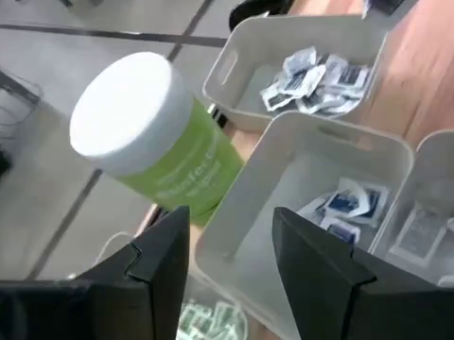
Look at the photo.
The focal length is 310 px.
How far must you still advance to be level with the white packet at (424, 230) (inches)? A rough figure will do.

~6in

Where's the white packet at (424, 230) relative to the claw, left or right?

Right

